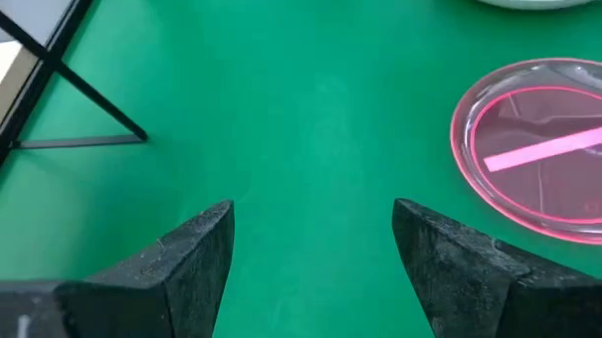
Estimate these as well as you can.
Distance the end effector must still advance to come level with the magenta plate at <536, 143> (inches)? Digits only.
6.0
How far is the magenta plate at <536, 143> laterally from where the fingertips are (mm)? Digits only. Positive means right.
192
